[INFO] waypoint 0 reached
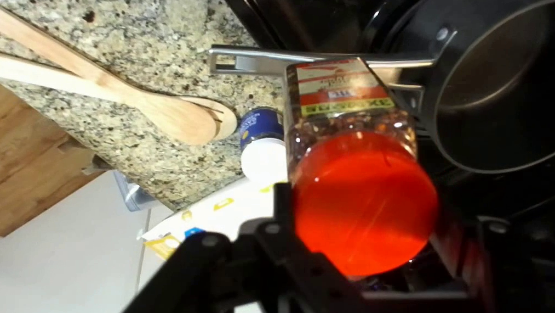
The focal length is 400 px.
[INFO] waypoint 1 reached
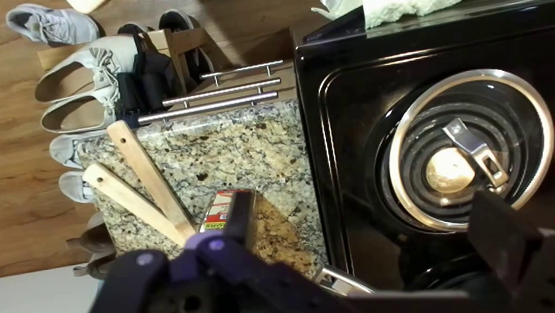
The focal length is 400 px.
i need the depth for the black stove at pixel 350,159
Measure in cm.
43.7

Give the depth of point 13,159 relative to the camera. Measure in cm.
144.4

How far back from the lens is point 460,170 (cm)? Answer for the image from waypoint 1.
42.6

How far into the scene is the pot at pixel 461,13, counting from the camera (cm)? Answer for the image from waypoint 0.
33.8

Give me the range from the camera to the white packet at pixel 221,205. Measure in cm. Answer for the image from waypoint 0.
58.0

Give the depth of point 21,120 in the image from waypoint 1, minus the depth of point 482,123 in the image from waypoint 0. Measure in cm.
92.7

